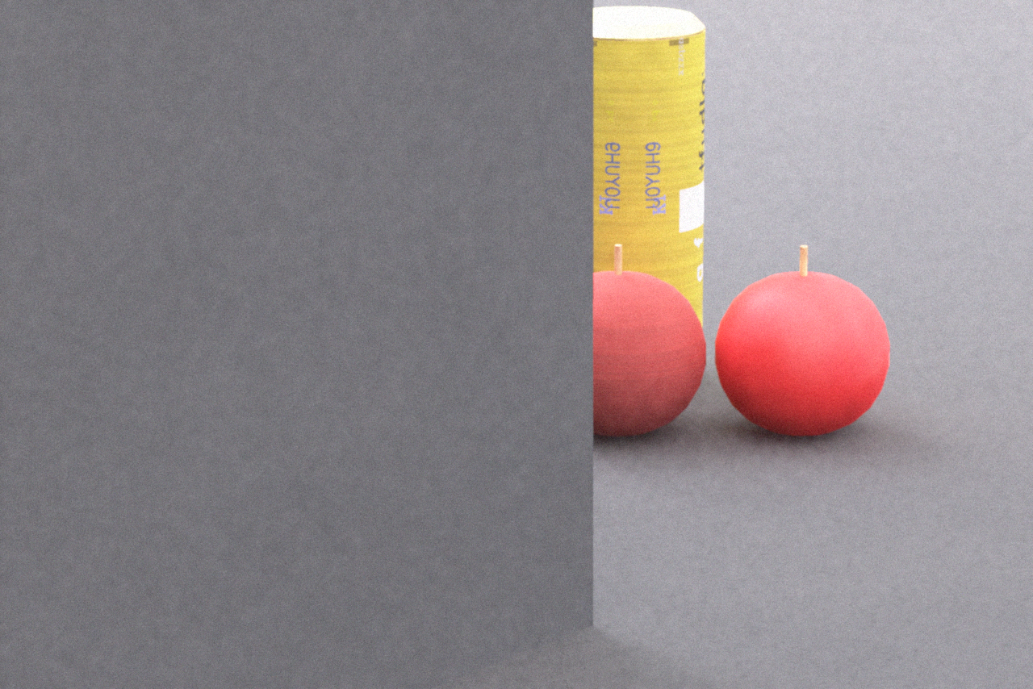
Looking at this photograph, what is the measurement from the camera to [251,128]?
2.527 ft

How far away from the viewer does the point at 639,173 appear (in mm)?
1120

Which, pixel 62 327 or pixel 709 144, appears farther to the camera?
pixel 709 144

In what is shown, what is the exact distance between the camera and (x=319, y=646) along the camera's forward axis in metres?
0.818

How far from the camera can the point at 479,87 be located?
0.830m

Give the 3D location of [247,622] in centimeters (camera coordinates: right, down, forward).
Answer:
(-6.8, 7.0, 79.7)

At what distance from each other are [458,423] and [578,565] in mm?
71

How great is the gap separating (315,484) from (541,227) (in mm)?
102

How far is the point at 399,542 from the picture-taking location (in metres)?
0.835

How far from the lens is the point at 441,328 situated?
0.834 meters

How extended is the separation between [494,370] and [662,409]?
0.228 m

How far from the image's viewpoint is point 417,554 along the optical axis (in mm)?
841

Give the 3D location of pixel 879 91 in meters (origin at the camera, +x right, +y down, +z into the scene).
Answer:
(0.201, -0.140, 1.761)

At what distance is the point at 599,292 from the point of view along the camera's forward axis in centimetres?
107.2

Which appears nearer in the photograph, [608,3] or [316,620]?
[316,620]

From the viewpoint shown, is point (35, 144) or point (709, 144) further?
point (709, 144)

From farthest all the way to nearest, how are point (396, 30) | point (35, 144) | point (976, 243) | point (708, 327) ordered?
point (976, 243) → point (708, 327) → point (396, 30) → point (35, 144)

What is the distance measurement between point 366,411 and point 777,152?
798 mm

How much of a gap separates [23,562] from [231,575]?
68 millimetres

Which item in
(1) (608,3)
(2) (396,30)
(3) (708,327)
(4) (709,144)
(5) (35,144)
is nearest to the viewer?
(5) (35,144)

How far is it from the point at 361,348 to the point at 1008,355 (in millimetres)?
445

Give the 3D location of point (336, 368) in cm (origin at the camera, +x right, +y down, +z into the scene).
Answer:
(-4.6, 0.6, 80.6)

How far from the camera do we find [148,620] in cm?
77.1
